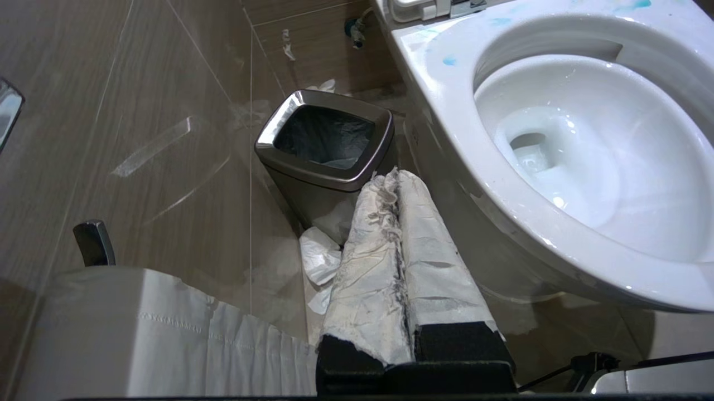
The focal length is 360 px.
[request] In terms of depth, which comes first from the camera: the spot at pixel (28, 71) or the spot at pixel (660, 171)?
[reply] spot at pixel (28, 71)
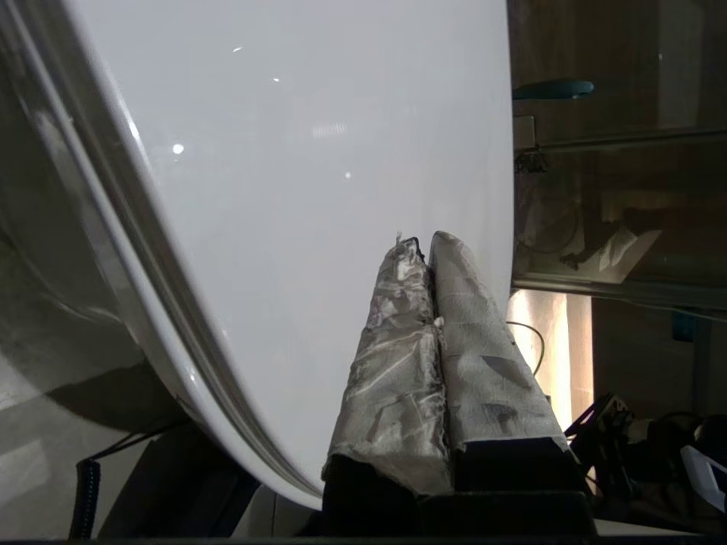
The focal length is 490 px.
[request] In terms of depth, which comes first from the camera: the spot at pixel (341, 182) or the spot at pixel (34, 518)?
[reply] spot at pixel (341, 182)
